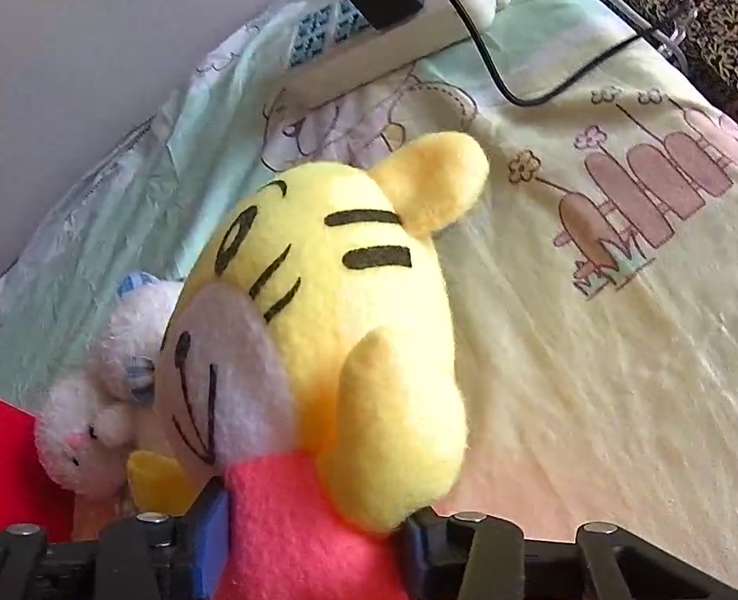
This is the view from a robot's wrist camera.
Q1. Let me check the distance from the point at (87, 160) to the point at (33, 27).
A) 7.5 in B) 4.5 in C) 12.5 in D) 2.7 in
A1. A

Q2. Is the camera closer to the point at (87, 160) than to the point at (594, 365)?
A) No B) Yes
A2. A

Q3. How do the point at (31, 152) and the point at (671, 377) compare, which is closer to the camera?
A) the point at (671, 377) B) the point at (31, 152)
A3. A

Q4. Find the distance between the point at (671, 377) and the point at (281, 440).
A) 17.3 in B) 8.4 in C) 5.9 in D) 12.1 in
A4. C

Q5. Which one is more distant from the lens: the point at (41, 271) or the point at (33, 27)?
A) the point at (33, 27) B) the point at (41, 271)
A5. B

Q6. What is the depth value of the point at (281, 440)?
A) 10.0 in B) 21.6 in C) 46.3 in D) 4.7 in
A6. D

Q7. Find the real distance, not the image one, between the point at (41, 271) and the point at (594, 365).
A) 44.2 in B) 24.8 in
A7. B

